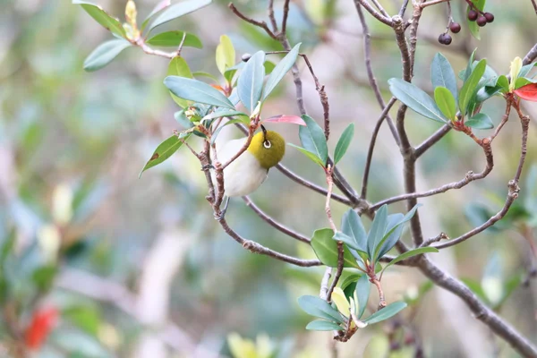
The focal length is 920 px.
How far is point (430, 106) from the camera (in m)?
0.61
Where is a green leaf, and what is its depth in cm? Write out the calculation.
Location: (197, 91)
Edge pixels: (164, 80), (234, 106)
Span in the image = √((234 − 164)² + (106 − 80)²) = 75 px
Actual span ≈ 4.8 cm
Distance from the camera = focal length × actual span ÷ span in the image = 920 × 4.8 ÷ 75 = 58.9 cm
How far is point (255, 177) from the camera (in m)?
0.64
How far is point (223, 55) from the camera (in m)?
0.73
